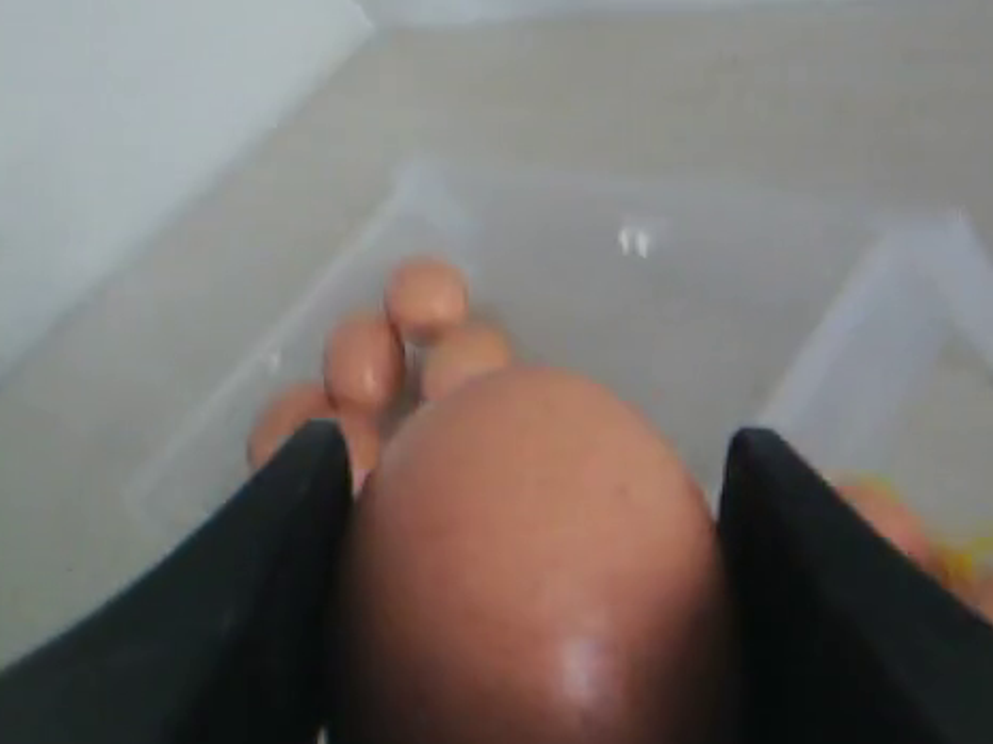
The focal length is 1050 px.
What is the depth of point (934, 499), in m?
0.332
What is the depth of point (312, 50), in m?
1.029
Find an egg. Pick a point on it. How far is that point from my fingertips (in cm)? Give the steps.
Where the fingertips would meet: pixel (541, 500), depth ~ 12.0 cm
Egg: pixel (533, 625), depth ~ 8.8 cm
Forward = object depth - fingertip depth = 8.8 - 12.0 = -3.2 cm
Right of the fingertips ~ -0.1 cm
Down from the fingertips ~ 0.2 cm
Straight-line distance = sqrt(forward**2 + right**2 + down**2) = sqrt((-3.2)**2 + (-0.1)**2 + 0.2**2) = 3.2 cm
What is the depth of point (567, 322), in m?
0.504
